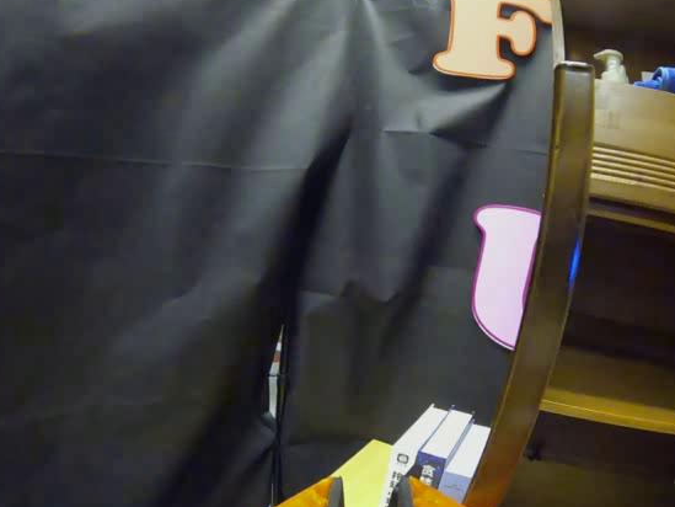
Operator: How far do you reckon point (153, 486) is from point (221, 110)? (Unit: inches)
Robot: 27.1
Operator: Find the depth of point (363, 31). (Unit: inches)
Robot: 29.7
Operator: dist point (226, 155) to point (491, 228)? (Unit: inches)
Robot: 18.6
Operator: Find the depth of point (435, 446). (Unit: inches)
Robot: 15.6
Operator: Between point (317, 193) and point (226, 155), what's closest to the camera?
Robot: point (226, 155)
